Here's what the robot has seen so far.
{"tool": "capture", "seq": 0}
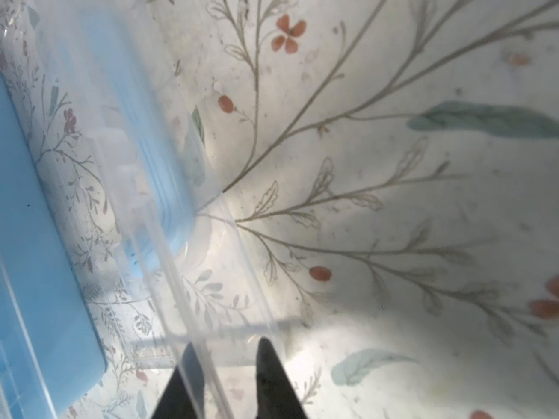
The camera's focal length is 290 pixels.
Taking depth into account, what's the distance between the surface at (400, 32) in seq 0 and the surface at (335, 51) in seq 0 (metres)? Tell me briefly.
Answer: Straight line: 0.018m.
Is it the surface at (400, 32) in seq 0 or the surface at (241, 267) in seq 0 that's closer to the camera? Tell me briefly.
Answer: The surface at (400, 32) in seq 0.
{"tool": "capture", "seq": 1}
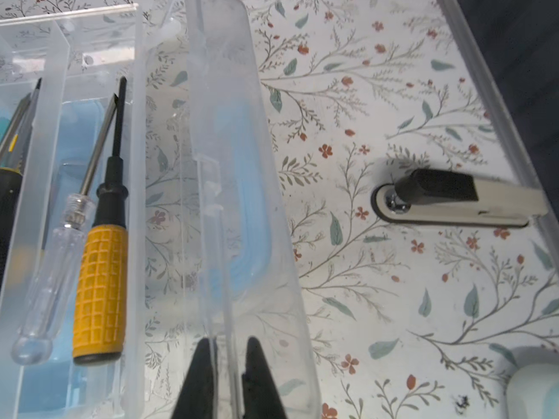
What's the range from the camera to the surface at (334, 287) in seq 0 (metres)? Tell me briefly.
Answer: Estimated at 0.112m.
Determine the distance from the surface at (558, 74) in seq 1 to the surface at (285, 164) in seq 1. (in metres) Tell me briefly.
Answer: I'd say 0.345m.
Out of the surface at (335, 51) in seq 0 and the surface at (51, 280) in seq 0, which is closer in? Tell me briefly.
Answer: The surface at (335, 51) in seq 0, by the look of it.
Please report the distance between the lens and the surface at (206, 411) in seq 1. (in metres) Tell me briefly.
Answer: It's about 0.066m away.
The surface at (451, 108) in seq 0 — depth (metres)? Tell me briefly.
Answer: Roughly 0.086m.
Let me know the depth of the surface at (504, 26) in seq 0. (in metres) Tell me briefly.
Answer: 0.078m or so.
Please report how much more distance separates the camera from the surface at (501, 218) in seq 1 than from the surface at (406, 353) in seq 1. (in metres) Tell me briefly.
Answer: About 0.049m further away.
